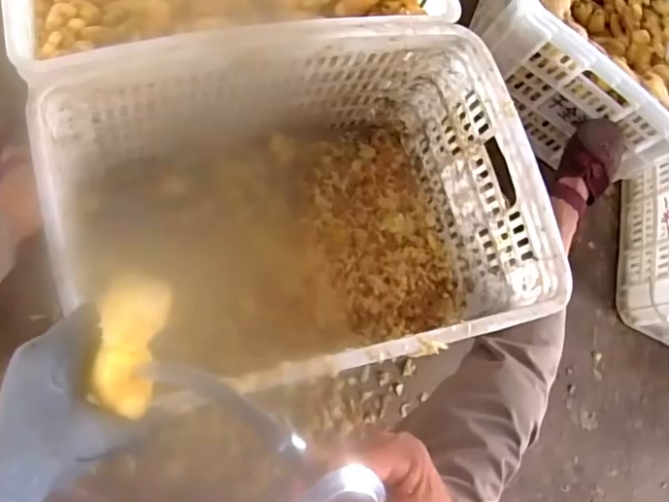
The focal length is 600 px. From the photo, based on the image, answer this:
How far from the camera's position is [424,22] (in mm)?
667

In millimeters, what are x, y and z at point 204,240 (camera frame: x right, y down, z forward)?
(-170, -16, 781)

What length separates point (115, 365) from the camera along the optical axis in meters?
0.294

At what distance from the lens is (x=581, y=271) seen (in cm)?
100.3

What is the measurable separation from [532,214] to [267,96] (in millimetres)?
343

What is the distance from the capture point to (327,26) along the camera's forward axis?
62.4 cm

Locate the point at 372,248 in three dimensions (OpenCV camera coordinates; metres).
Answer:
(0.054, -0.004, 0.844)

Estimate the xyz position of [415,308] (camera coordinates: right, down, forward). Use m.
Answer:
(0.114, 0.078, 0.835)

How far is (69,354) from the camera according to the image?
290 mm

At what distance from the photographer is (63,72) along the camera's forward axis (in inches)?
21.32

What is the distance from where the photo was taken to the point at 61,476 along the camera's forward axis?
26.7cm

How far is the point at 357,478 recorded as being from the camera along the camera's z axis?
12.17 inches

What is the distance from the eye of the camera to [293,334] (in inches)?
30.61
